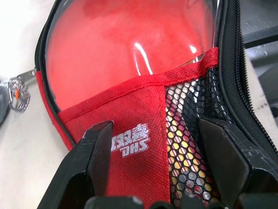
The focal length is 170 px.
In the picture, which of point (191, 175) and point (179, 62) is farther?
point (179, 62)

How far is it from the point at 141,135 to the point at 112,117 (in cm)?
2.5

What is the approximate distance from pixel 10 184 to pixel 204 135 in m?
0.175

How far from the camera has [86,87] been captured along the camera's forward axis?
13.6 cm

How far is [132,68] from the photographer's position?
126 mm

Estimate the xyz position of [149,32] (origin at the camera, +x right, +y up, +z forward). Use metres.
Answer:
(0.008, 0.056, 0.130)

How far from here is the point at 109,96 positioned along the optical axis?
0.389 feet

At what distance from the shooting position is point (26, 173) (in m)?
0.153

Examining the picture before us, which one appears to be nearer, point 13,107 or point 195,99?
point 195,99

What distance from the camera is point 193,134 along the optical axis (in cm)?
10.1

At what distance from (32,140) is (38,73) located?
0.206 ft

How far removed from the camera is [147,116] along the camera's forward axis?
0.105 meters

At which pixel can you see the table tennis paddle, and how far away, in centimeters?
(130, 48), 13.1 centimeters

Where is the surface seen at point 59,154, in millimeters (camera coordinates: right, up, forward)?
(-69, -43, 147)

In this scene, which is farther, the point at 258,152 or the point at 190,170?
the point at 190,170

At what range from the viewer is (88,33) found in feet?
0.503

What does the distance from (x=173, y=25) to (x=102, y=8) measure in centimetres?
7.1

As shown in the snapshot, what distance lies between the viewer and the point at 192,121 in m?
0.104
